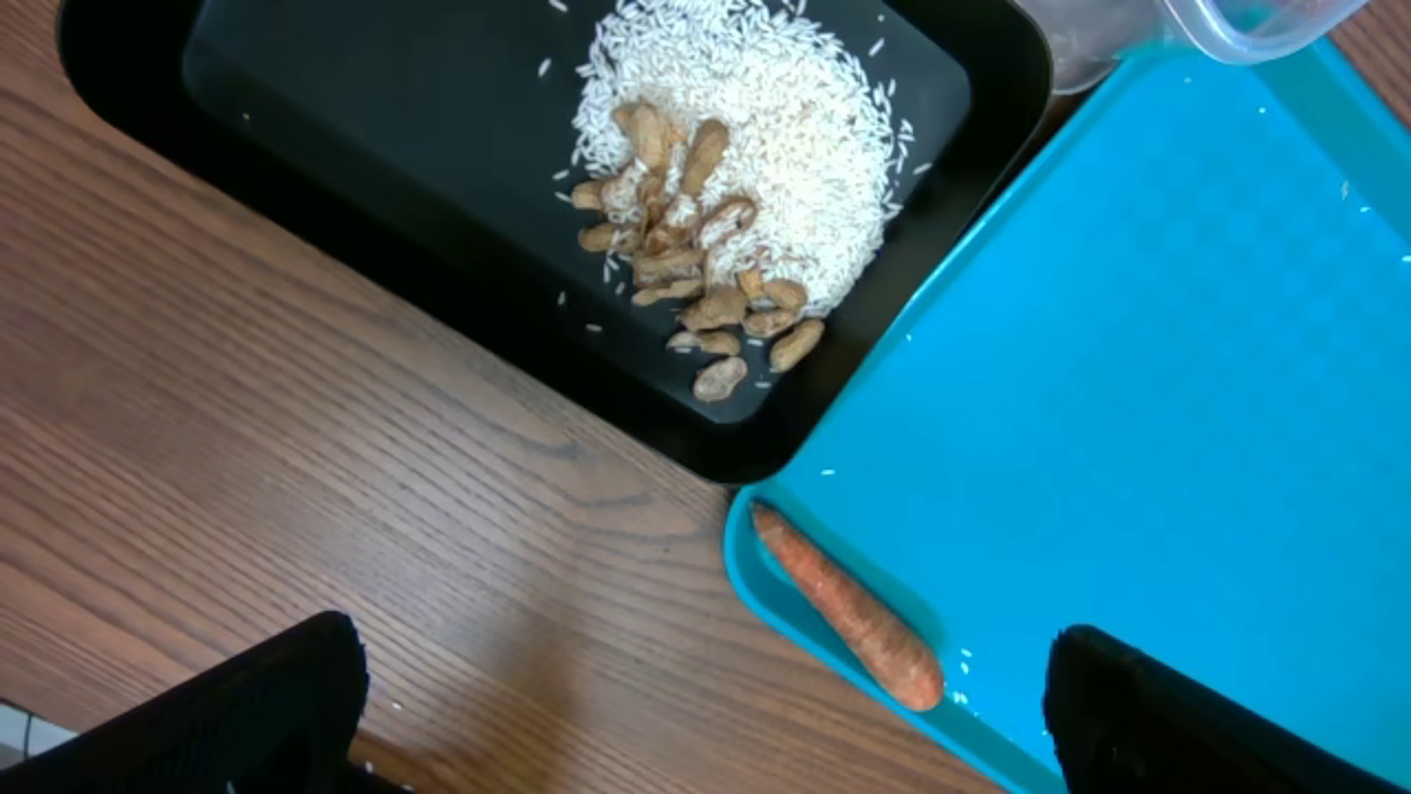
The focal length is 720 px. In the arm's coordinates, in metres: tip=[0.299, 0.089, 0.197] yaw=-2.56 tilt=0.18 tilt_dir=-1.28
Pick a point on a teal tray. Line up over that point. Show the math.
Teal tray: pixel (1105, 453)
Where the gripper would land: (681, 344)
Error right in the image ≈ 0.185 m
Error up in the image ≈ -0.050 m
Image right, in the arm's axes = (cos(yaw), sin(yaw)) = (cos(-2.56), sin(-2.56)) = (-0.836, -0.549)
Image up, in the arm's axes = (-sin(yaw), cos(yaw)) = (0.549, -0.836)
Move = error right × image right + error up × image up = 0.185 × (-0.836, -0.549) + (-0.050) × (0.549, -0.836) = (-0.182, -0.060) m
New position = tip + move = (0.299, 0.089) + (-0.182, -0.060) = (0.117, 0.029) m
Length of the move = √((-0.182)² + (-0.060)²) = 0.192 m
Lined up before the move (within 0.02 m)? 0.192 ≥ 0.02, so no
